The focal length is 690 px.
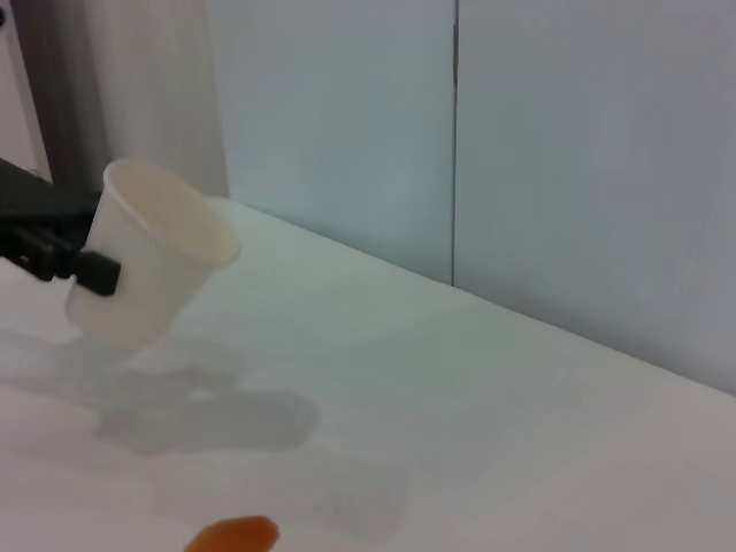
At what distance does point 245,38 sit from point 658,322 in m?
0.54

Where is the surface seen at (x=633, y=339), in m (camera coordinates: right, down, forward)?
(0.188, 0.045, 0.512)

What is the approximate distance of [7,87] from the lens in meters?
1.45

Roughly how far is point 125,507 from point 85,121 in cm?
137.4

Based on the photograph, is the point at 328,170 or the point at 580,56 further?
the point at 328,170

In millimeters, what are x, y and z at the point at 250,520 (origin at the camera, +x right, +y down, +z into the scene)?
(-64, 124, 359)

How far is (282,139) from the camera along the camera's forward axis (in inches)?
30.65

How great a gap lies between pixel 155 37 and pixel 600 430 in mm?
1052

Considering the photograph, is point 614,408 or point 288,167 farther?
point 288,167

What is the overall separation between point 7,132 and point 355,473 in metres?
1.39

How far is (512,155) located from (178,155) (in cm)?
86.4

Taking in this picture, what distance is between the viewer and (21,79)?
1460mm

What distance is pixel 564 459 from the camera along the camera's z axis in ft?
1.32

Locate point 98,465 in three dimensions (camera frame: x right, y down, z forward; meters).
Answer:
(-0.161, 0.108, 0.406)

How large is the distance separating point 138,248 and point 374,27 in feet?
1.18

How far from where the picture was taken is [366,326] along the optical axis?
0.57 meters

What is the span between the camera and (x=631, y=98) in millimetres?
458

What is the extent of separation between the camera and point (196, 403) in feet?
1.53

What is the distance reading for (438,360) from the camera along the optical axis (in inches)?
20.19

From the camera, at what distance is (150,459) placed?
0.41 m

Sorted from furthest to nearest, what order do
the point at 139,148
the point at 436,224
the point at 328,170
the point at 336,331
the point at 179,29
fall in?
the point at 139,148 → the point at 179,29 → the point at 328,170 → the point at 436,224 → the point at 336,331

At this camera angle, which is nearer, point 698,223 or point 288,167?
point 698,223

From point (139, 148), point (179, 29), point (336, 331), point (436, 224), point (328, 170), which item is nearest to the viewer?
point (336, 331)
